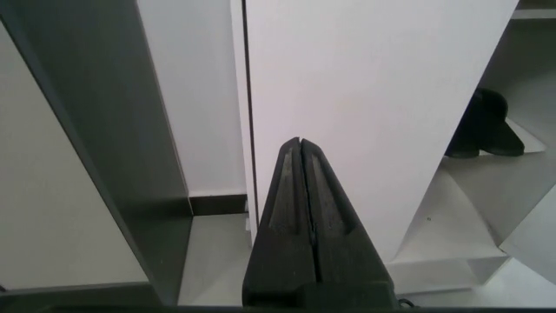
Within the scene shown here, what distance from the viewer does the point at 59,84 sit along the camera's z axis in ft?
0.910

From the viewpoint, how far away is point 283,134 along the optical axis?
32.4 centimetres

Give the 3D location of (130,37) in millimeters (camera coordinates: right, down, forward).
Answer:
(-230, -192, 434)

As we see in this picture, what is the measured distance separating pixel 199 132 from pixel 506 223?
64.6cm

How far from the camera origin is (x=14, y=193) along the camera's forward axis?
0.344 m

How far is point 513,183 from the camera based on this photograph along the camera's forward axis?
1.699ft

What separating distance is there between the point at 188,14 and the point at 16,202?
1.232ft

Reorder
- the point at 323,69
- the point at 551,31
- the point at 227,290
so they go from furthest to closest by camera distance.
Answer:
the point at 227,290 → the point at 551,31 → the point at 323,69

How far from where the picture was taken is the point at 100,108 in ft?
1.142

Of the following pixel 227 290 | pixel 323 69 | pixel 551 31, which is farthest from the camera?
pixel 227 290

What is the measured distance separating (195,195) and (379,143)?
21.26 inches

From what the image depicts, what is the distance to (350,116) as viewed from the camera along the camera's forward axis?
31.6 centimetres

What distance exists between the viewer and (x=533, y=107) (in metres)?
0.478

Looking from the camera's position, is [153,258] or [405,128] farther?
[153,258]

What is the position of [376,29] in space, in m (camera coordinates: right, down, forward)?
(0.091, -0.121, 0.258)

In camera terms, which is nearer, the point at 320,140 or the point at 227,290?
the point at 320,140

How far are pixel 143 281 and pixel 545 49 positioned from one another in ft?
2.587

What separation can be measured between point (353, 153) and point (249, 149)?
0.128 m

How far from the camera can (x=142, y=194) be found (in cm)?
46.4

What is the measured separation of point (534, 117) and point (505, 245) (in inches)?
9.58

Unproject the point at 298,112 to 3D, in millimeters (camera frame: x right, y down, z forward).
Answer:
(22, -53, 307)

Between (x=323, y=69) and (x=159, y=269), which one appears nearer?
(x=323, y=69)

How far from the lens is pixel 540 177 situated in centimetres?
46.7
